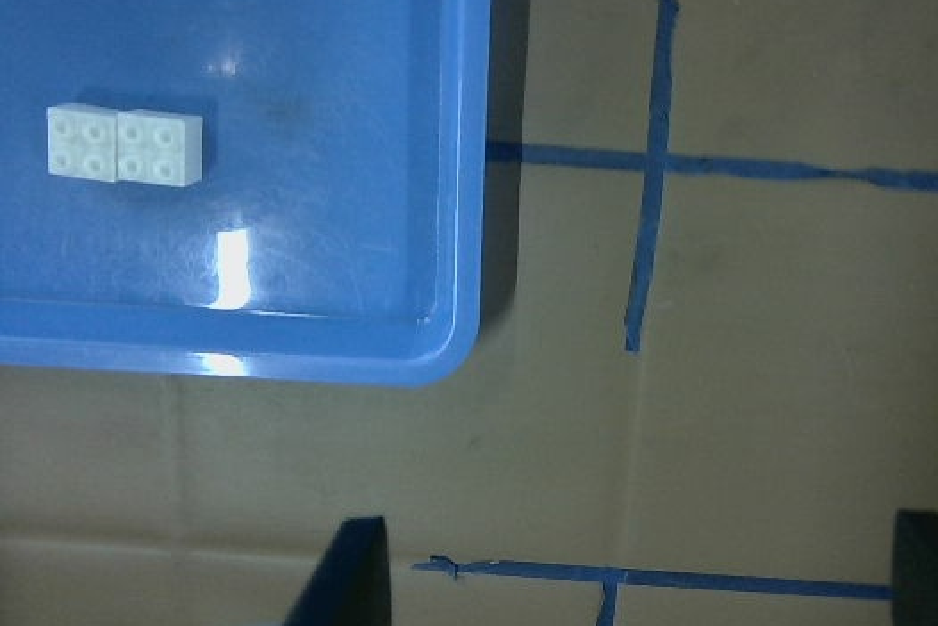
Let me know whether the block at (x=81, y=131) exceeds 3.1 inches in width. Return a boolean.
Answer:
False
